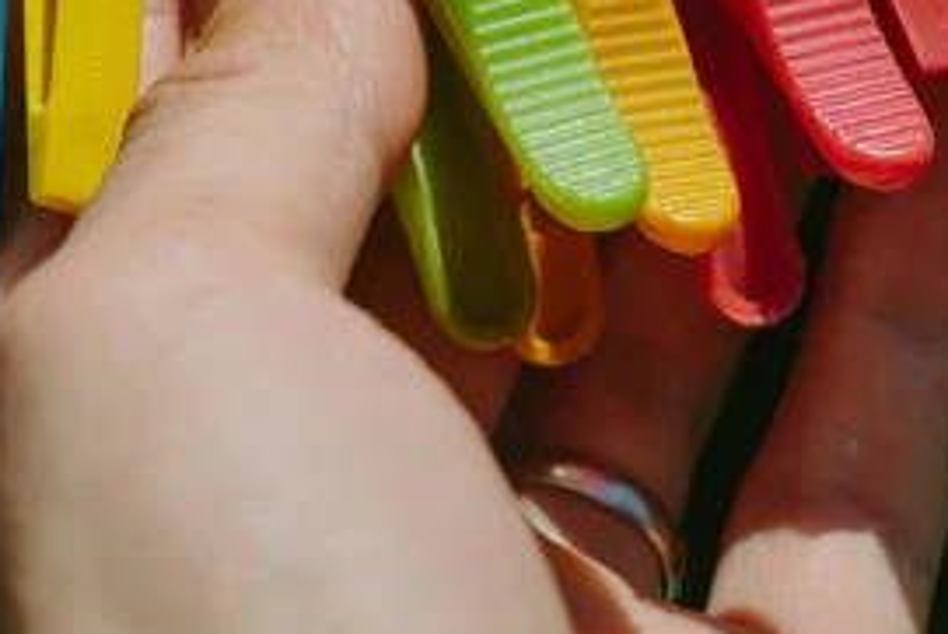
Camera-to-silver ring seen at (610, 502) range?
33.7 cm

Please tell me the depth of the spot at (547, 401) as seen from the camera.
34.3 cm

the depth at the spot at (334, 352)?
27.4 cm

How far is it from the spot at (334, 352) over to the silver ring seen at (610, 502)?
6.9 cm

